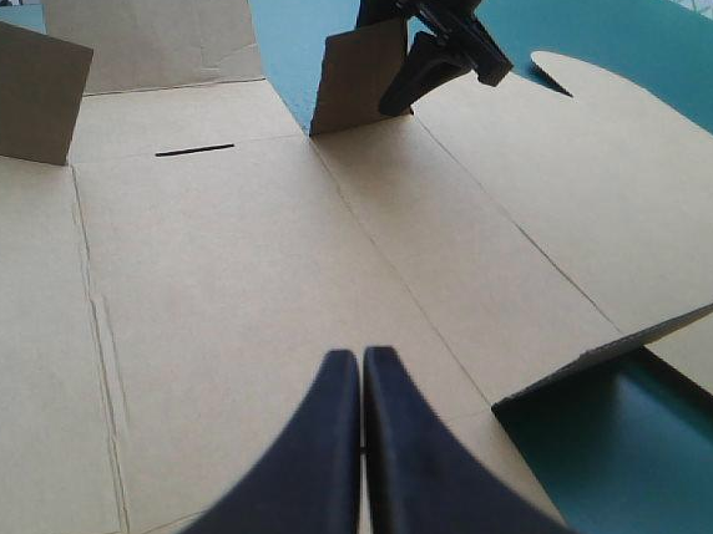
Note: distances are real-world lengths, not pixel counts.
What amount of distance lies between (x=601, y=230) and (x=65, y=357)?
360 millimetres

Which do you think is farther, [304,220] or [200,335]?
[304,220]

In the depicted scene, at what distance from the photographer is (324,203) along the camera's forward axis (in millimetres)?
445

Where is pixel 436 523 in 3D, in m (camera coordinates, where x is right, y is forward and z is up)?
(0.008, 0.065, -0.026)

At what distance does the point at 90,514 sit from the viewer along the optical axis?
27.0 centimetres

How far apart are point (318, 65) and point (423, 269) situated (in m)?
0.306

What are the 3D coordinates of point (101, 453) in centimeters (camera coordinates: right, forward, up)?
(-11.7, 29.0, -8.5)

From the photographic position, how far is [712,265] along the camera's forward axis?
434mm

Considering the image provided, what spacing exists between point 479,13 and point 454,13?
37.3cm

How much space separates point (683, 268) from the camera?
0.428m

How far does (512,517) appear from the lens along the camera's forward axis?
6.6cm

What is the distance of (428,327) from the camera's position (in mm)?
365

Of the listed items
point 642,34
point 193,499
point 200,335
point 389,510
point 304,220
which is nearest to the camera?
point 389,510

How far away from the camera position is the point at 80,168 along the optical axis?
447mm

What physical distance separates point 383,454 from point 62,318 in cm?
31.0

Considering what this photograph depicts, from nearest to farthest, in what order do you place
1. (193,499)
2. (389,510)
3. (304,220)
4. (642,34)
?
(389,510) < (193,499) < (304,220) < (642,34)

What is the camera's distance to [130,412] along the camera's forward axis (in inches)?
12.07

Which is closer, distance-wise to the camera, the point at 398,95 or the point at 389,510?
the point at 389,510

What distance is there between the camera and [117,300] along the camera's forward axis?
0.357 m

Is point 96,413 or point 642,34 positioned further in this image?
point 642,34

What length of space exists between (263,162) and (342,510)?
1.405 ft

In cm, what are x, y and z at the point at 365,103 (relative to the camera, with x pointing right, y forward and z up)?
(0.8, 51.6, 13.9)

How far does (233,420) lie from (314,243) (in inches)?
5.55
